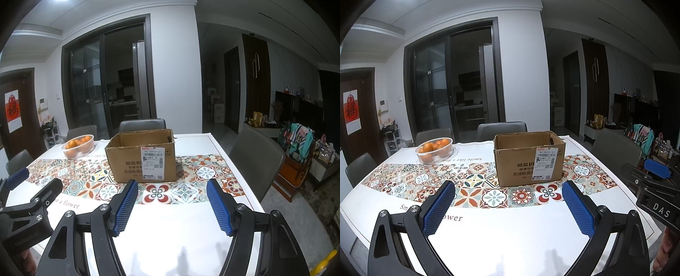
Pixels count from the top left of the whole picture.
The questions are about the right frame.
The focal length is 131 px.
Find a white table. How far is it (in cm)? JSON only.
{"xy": [510, 229], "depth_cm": 28.8}
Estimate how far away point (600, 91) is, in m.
2.121
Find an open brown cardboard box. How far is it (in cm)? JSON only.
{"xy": [529, 158], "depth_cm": 40.4}
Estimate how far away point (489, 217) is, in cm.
32.8
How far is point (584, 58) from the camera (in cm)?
191.1
